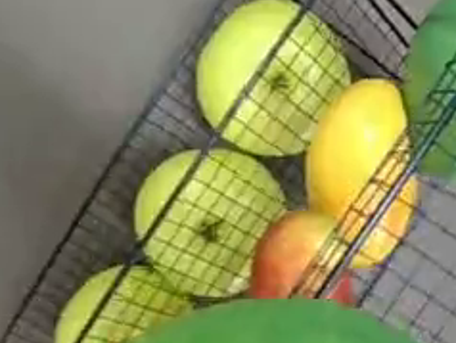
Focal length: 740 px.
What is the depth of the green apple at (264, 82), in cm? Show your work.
Real size ≈ 10.4 cm
Edges: (225, 139), (311, 14)
Size in pixels = √((311 − 225)² + (139 − 14)²) = 152 px
Distance = focal length × real size ÷ size in pixels = 740 × 10.4 ÷ 152 = 50.6 cm
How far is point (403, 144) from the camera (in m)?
0.319
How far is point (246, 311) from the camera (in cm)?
12.6
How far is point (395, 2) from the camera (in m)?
0.573
